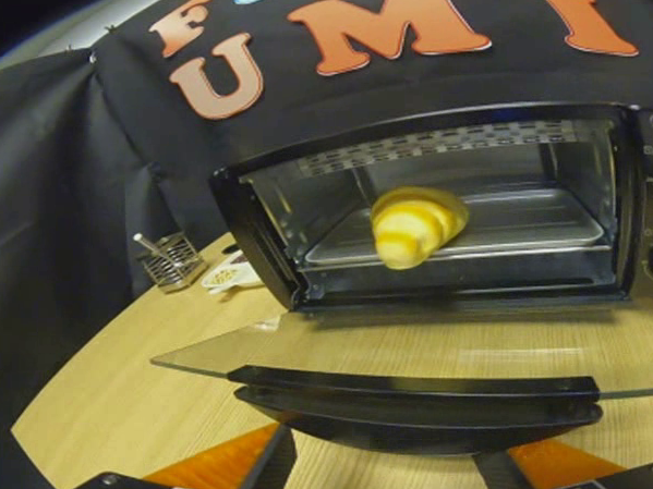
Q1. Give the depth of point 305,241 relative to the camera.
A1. 33.5 cm

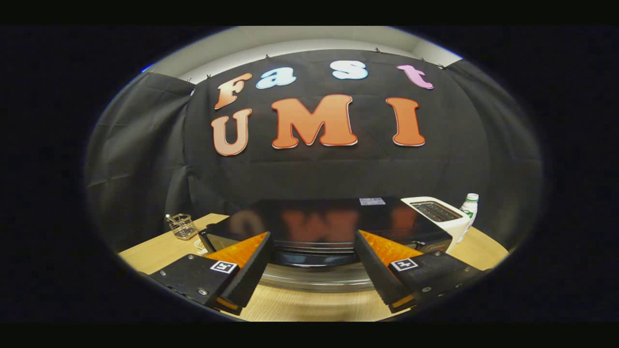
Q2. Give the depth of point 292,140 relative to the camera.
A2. 69.8 cm

